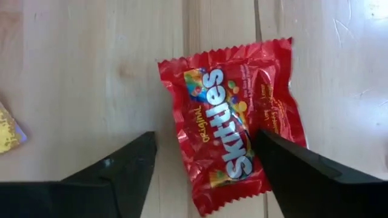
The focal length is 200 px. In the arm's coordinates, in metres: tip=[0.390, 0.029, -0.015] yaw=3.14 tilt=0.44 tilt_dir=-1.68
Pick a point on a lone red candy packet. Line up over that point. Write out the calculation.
Lone red candy packet: pixel (227, 118)
Spot straight below the gripper: (211, 141)
Gap right in the image ~ 0.004 m
Gap up in the image ~ 0.012 m
Image right, in the arm's axes = (cos(yaw), sin(yaw)) = (cos(3.14), sin(3.14)) = (-1.000, 0.002)
Image up, in the arm's axes = (-sin(yaw), cos(yaw)) = (-0.002, -1.000)
Move = gap right * image right + gap up * image up = 0.004 * (-1.000, 0.002) + 0.012 * (-0.002, -1.000) = (-0.004, -0.012) m
Goal = tip + move = (0.390, 0.029) + (-0.004, -0.012) = (0.386, 0.017) m
Length of the move = sqrt((-0.004)**2 + (-0.012)**2) = 0.013 m
Lined up before the move (within 0.02 m)? 0.013 < 0.02, so yes
